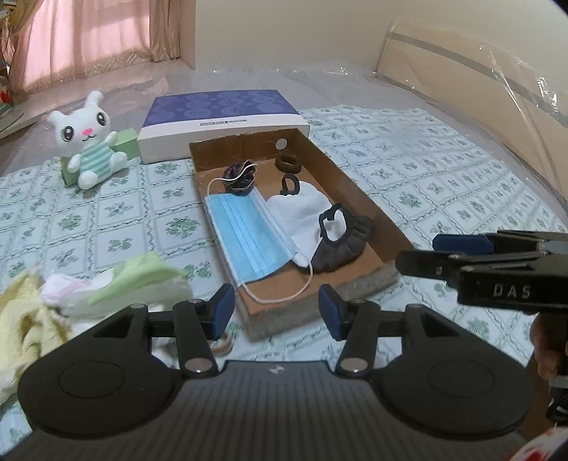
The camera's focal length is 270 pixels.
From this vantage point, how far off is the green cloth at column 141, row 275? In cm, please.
21.0
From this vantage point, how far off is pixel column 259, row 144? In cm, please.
49.5
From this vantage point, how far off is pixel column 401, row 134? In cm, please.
69.5
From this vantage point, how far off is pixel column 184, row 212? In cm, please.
40.0
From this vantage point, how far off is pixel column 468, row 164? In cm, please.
65.3
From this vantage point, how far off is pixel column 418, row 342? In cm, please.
6.5
